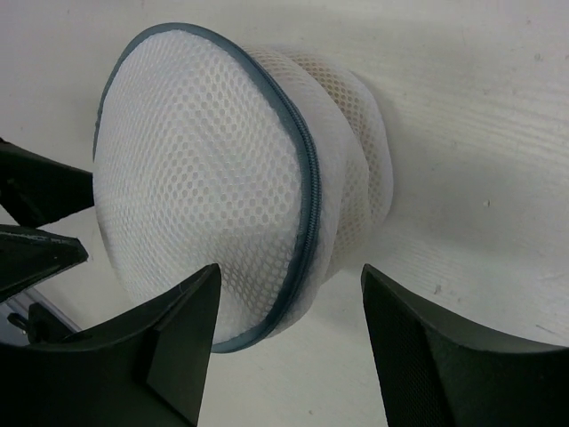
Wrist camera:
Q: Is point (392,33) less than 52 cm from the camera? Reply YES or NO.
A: YES.
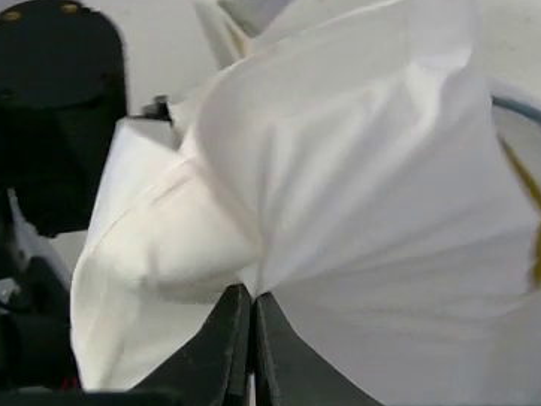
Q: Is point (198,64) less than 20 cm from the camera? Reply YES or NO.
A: NO.
